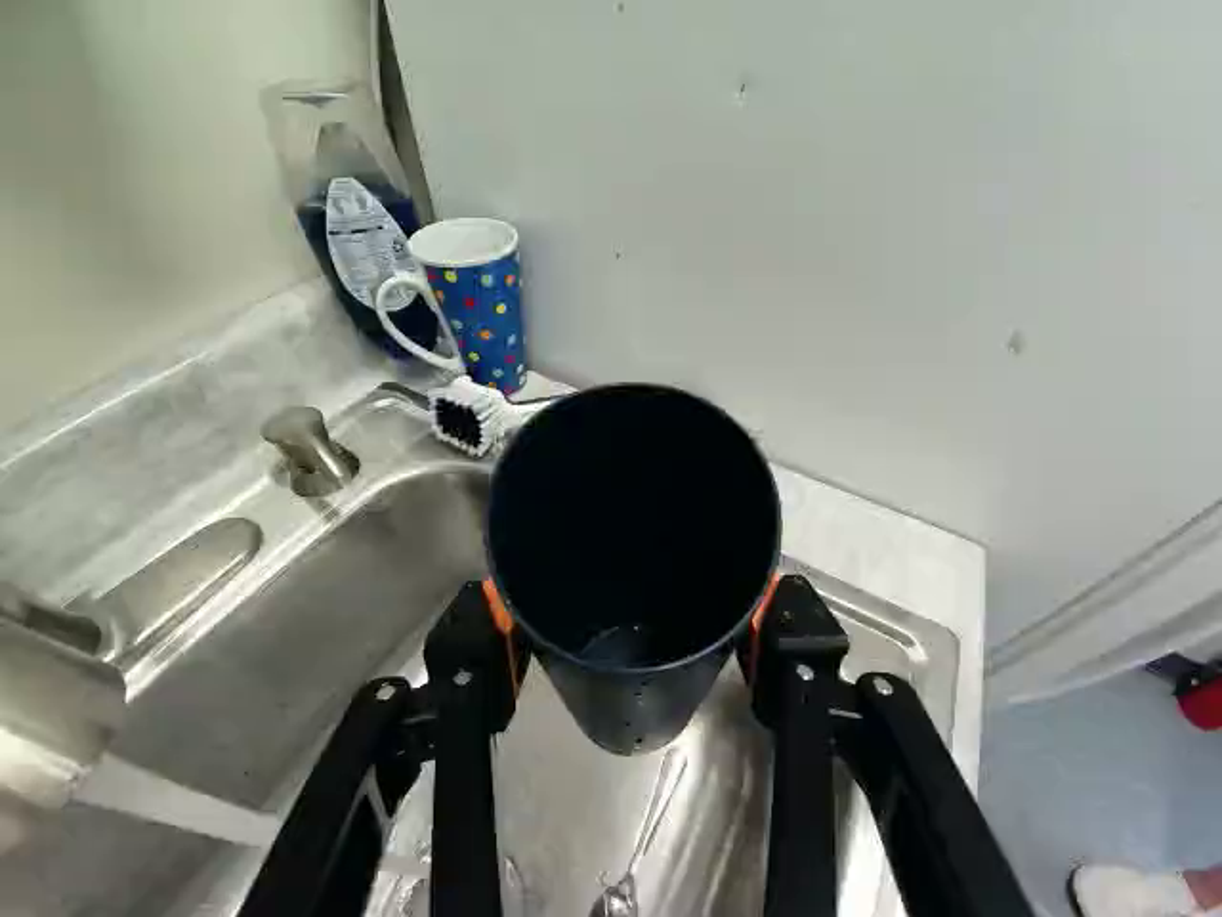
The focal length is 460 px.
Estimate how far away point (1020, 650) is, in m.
0.422
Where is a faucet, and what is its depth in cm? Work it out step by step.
Position in the image: (319, 463)
Edge pixels: (286, 407), (334, 490)
Apparent size = sqrt((334 - 286)^2 + (490 - 407)^2) = 96 px
Actual size: about 7.3 cm
Distance from the camera = focal length * actual size / apparent size = 460 * 7.3 / 96 = 35.0 cm
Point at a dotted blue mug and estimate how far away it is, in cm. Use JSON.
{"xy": [468, 268], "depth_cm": 35.3}
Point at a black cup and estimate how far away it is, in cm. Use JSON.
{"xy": [634, 511], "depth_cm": 18.3}
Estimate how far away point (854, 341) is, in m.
0.320
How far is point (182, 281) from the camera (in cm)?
33.8
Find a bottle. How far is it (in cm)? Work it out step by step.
Position in the image: (340, 170)
Edge pixels: (307, 234), (409, 198)
Apparent size = sqrt((409 - 307)^2 + (234 - 198)^2) = 108 px
Actual size: about 8.6 cm
Distance from the camera = focal length * actual size / apparent size = 460 * 8.6 / 108 = 36.6 cm
